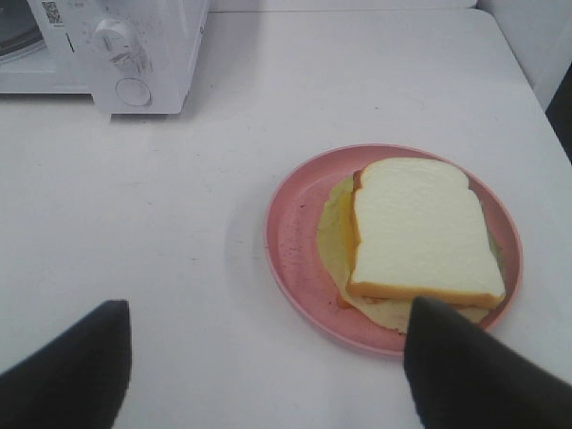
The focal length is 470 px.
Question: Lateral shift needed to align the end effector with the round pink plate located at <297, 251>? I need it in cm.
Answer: 3.2cm to the right.

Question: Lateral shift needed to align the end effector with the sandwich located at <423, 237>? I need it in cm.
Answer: 12.4cm to the right.

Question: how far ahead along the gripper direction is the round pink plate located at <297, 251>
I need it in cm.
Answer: About 27.6cm.

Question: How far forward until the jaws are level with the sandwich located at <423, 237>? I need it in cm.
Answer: About 23.0cm.

